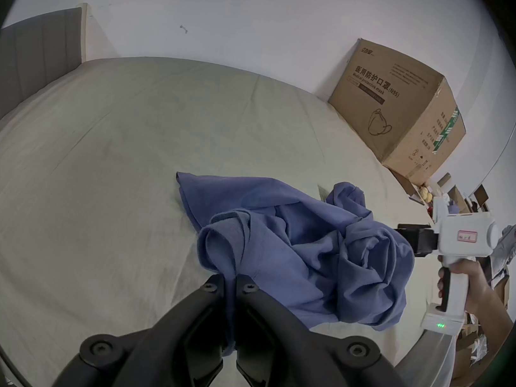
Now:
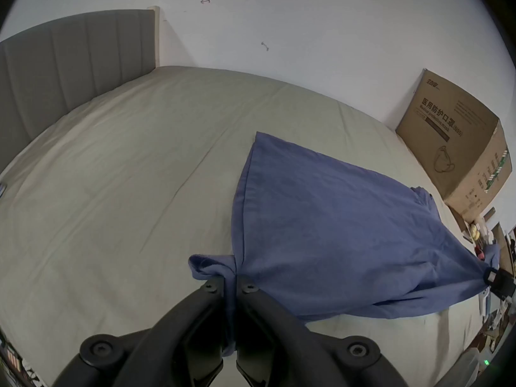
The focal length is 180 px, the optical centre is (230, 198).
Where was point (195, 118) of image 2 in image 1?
[87, 108]
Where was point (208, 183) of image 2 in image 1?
[73, 163]
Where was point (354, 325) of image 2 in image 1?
hidden
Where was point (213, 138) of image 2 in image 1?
[93, 123]
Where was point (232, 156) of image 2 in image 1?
[101, 136]
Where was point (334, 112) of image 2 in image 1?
[247, 84]
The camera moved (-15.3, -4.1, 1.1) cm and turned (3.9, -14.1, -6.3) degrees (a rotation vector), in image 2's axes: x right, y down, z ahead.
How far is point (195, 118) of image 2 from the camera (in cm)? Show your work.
In image 1: (87, 108)
Lens distortion: too large to triangulate
Depth by eye ≈ 38.3 cm
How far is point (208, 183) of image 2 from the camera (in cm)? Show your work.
In image 1: (73, 163)
Lens distortion: too large to triangulate
Depth by eye ≈ 25.9 cm
